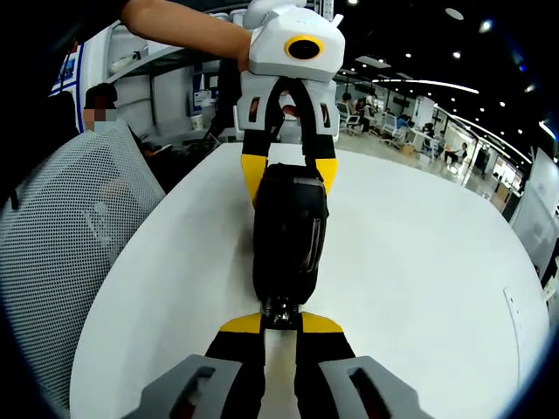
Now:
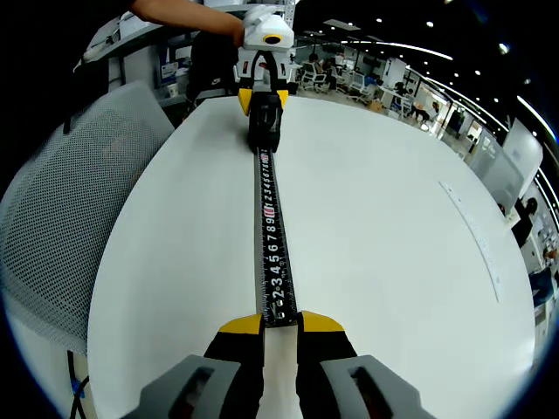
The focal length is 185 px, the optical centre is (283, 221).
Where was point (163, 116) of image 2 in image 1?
[146, 177]
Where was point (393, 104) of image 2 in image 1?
[423, 146]
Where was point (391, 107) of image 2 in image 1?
[422, 150]
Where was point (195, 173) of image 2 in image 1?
[155, 327]
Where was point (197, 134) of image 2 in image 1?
[181, 222]
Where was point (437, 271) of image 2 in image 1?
out of view
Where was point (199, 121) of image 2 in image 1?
[194, 190]
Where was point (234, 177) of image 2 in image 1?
hidden
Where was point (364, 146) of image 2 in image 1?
[433, 257]
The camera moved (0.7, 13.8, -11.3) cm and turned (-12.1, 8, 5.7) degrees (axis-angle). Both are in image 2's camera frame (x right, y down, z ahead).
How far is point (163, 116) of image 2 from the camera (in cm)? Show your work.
Match in image 1: (146, 177)
Lens distortion: too large to triangulate
Depth by eye ≈ 29.0 cm
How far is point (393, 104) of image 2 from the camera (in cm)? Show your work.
Match in image 1: (423, 146)
Lens distortion: too large to triangulate
Depth by eye ≈ 341.4 cm
